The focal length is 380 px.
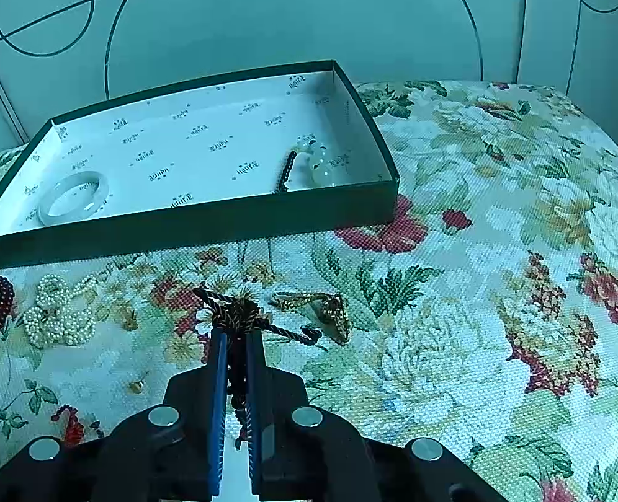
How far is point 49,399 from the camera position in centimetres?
16.7

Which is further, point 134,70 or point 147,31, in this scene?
point 134,70

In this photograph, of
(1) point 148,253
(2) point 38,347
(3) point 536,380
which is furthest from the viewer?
(1) point 148,253

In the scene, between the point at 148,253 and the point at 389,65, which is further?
the point at 389,65

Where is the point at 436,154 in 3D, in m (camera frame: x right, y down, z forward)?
(0.107, -0.078, 0.298)

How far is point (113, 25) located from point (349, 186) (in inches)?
13.96

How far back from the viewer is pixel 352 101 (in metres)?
0.313

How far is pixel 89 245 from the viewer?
228mm

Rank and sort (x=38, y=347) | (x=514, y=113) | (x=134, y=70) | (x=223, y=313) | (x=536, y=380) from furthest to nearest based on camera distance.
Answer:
1. (x=134, y=70)
2. (x=514, y=113)
3. (x=38, y=347)
4. (x=536, y=380)
5. (x=223, y=313)

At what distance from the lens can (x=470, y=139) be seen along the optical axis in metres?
0.310

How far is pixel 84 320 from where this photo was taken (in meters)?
0.202

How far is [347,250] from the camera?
0.767ft

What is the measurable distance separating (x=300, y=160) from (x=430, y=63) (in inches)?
10.55

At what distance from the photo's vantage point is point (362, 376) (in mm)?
178

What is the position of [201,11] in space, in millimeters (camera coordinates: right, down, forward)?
(-108, -269, 354)

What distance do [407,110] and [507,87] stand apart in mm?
169

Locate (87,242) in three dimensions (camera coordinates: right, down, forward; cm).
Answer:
(-14.7, -0.6, 22.5)

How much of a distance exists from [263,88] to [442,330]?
0.298 metres

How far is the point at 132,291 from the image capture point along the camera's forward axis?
0.219 meters

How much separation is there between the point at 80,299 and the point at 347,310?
16.8 cm

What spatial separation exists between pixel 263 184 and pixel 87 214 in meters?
0.144

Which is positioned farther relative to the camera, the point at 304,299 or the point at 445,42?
the point at 445,42

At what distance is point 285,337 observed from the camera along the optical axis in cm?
19.5
